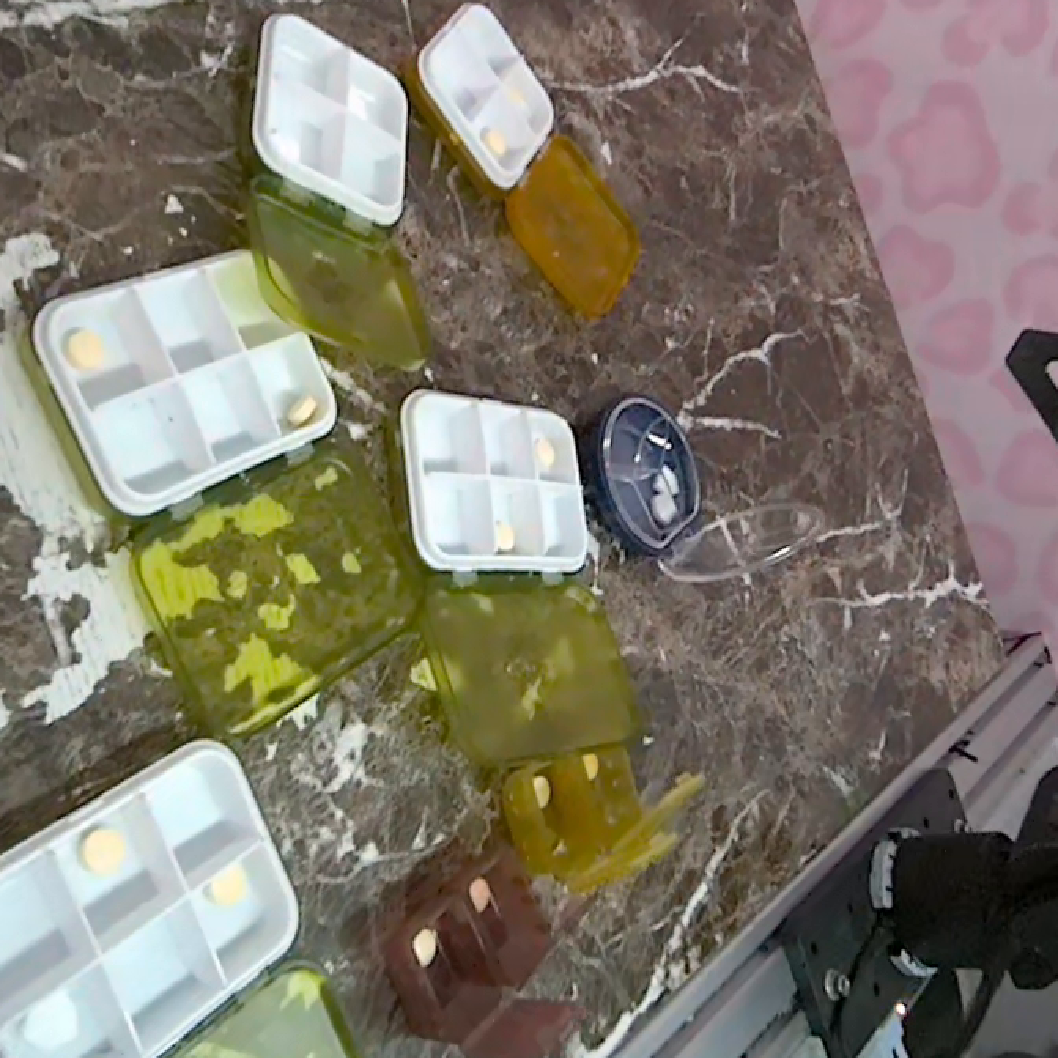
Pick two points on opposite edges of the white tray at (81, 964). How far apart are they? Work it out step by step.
Physical span ≈ 6.5 cm
Opposite edges: (55, 824), (183, 1035)
Span in pixels = √((183 - 55)² + (1035 - 824)²) = 247 px
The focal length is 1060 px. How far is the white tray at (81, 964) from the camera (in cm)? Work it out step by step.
Distance from the camera = focal length × physical span / span in pixels = 1060 × 6.5 / 247 = 27.9 cm
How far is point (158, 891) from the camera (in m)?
0.294
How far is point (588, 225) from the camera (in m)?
0.527
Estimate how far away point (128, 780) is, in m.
0.302
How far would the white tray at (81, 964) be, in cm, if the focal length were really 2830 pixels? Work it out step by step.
Distance from the camera = focal length × physical span / span in pixels = 2830 × 6.5 / 247 = 74.5 cm
